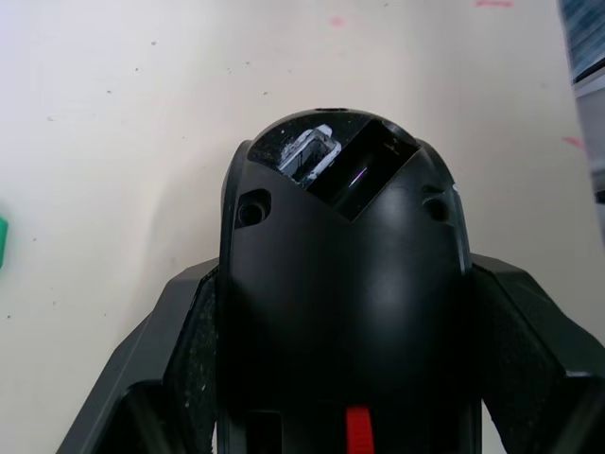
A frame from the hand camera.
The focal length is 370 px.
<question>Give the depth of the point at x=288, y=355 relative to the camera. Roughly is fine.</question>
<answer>0.07 meters</answer>
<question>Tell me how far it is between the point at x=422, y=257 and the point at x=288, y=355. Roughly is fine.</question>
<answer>0.04 meters</answer>
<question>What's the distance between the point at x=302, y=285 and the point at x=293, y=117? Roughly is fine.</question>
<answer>0.04 meters</answer>
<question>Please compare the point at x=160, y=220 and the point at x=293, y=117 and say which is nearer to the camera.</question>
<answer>the point at x=293, y=117</answer>
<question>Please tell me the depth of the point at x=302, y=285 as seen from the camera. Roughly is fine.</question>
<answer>0.08 meters</answer>
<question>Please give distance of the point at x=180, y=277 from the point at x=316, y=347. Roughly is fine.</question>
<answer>0.03 meters</answer>
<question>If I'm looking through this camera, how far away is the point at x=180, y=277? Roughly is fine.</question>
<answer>0.08 meters</answer>
